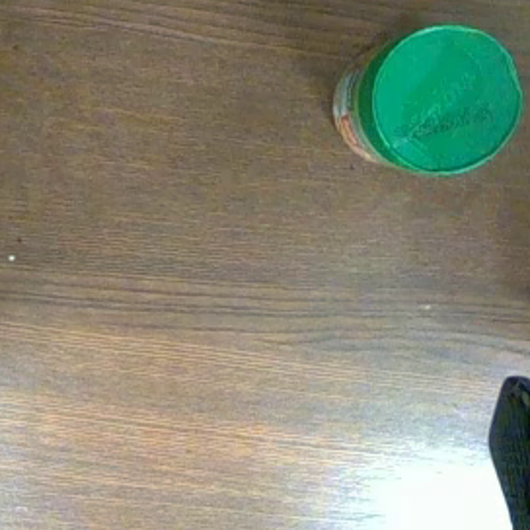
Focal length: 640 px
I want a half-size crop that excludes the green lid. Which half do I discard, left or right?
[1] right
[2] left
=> [1]
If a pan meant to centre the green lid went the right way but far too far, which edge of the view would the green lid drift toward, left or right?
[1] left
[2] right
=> [1]
